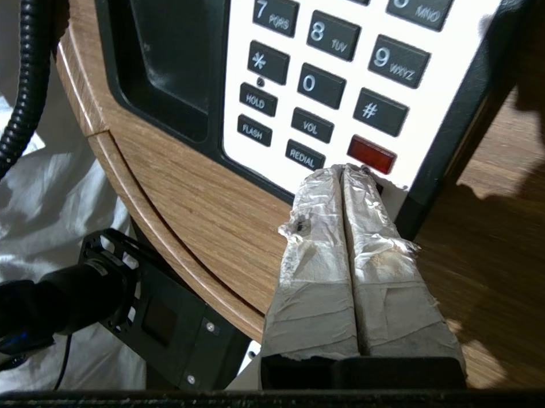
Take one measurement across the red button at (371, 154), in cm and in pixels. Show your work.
Real size ≈ 1.4 cm
Edge pixels: (350, 144), (392, 165)
Size in the image = √((392 - 350)² + (165 - 144)²) = 47 px
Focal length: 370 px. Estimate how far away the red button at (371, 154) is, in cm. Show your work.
Distance = focal length · real size / size in the image = 370 · 1.4 / 47 = 11.0 cm
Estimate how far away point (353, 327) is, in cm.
7.1
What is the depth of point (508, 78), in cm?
11.6
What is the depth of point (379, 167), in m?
0.11
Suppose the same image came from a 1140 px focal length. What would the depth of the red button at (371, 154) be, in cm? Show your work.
Distance = focal length · real size / size in the image = 1140 · 1.4 / 47 = 34.0 cm
